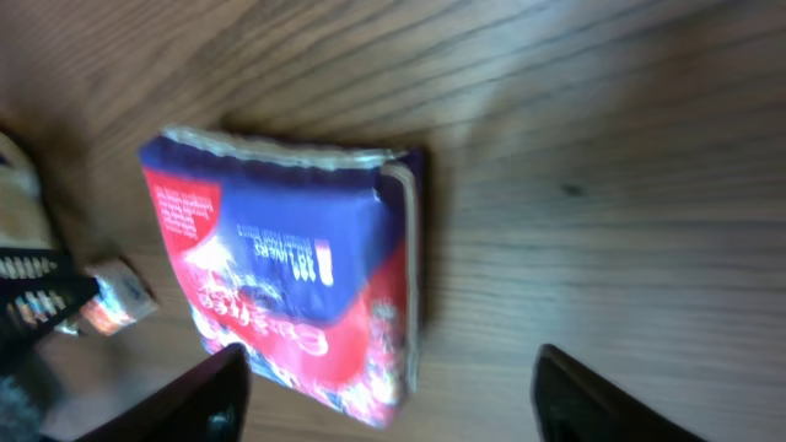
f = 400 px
Relative to the jaws, the side-to-side position of the packet near (290, 219) is 3.7 cm to the left.
The packet near (290, 219) lies ahead of the gripper tips, along the gripper axis, by 6.3 cm.
Seen from the wrist camera, the packet near (290, 219) sits off the gripper axis vertically, at 0.9 cm up.
